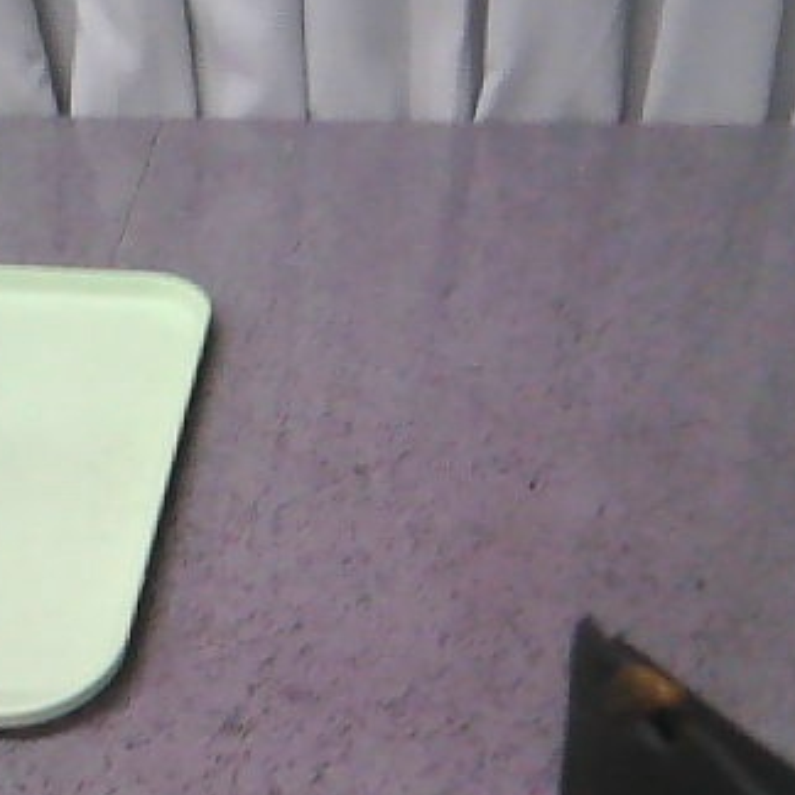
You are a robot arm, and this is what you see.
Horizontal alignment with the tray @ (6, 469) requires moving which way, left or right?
To grasp the tray @ (6, 469), the jaws have to slide left.
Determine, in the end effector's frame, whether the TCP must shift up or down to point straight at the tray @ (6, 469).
For pointing at the tray @ (6, 469), the required vertical shift in the end effector's frame is down.
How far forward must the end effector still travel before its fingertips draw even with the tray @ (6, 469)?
In the gripper's forward direction, the gap from the tips to the tray @ (6, 469) measures 326mm.
